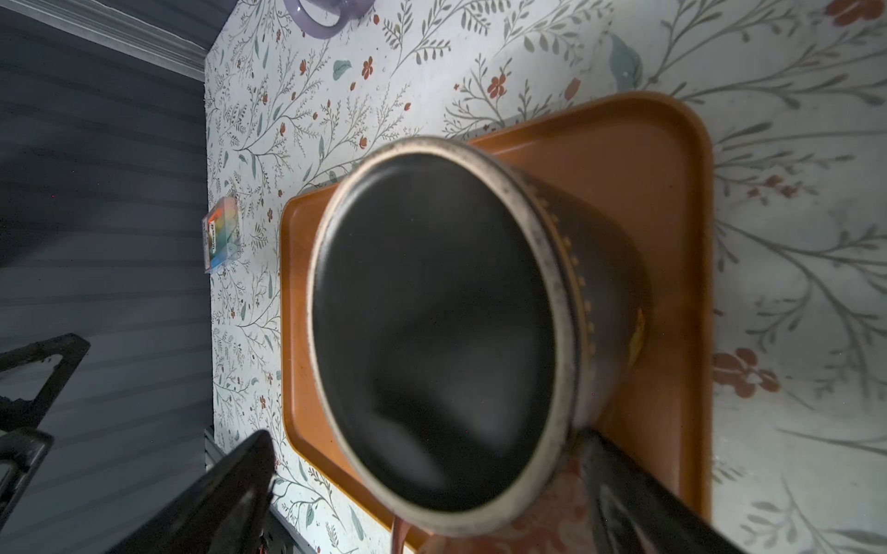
Q1. With the lilac mug at (x=318, y=31) as the reference, is the orange tray at (x=623, y=151) to its left or right in the image?
A1. Right.

Q2. The glossy dark mug at (x=534, y=266) is the target. Which way does the lilac mug at (x=318, y=31) have to move in the image to reach it, right or left?
A2. Right.

Q3. The lilac mug at (x=318, y=31) stays put while the orange tray at (x=623, y=151) is moved to it. Is that move closer to the camera or farther from the camera?
A3. Farther.

Q4. In camera depth, does carrying the lilac mug at (x=318, y=31) to the glossy dark mug at (x=534, y=266) take it farther from the lens or closer to the lens?
A4. Closer.

Q5. quick one: in the image, would the orange tray at (x=623, y=151) go down or up to get to the glossy dark mug at (x=534, y=266)?
A5. Down.

